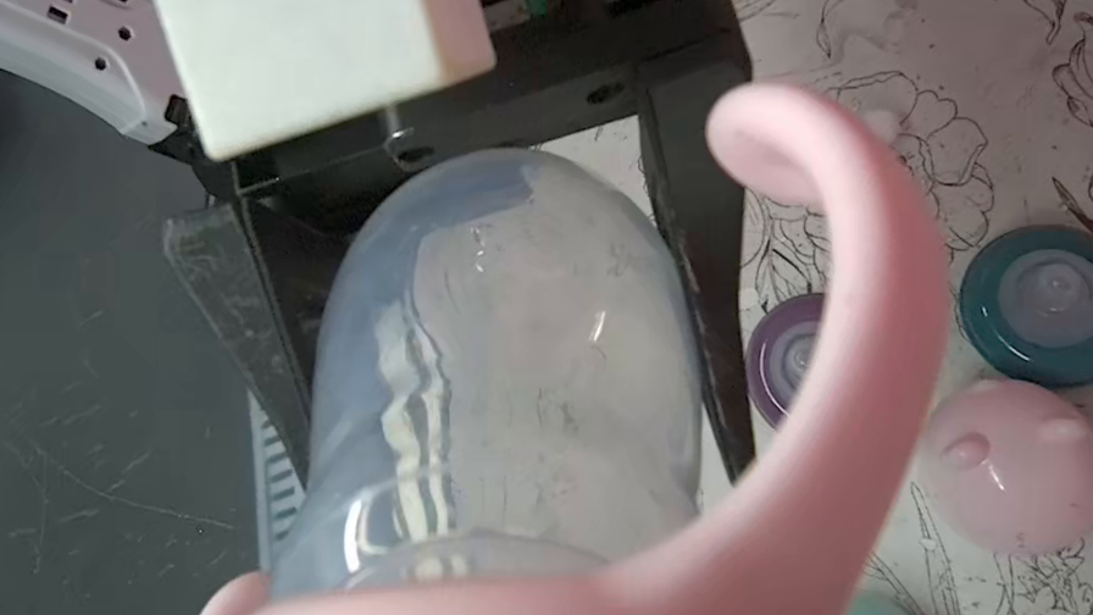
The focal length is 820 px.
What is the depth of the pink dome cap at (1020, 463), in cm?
31.0
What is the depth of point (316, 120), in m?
0.089
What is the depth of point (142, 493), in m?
0.551
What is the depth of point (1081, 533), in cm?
32.4
